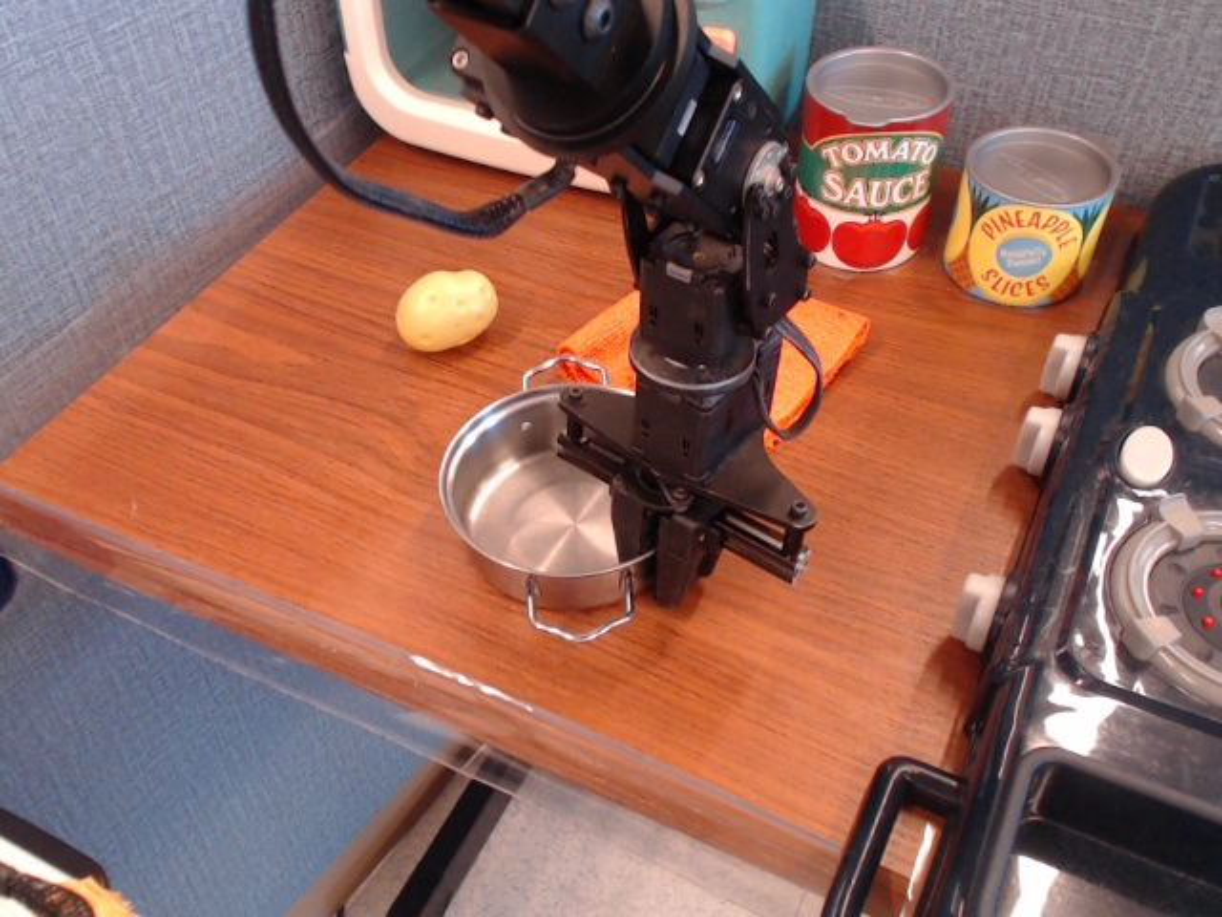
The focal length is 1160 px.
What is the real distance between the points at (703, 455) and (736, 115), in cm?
12.0
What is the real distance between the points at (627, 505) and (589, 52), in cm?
19.8
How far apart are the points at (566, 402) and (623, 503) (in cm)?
4.2
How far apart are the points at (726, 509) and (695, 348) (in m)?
0.070
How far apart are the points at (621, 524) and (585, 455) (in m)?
0.029
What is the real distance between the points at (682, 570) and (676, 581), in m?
0.008
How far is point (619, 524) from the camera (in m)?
0.412
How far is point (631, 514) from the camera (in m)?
0.404
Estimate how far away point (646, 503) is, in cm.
40.3
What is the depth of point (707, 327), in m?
0.341
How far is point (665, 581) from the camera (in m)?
0.413
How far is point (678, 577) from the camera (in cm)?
40.6
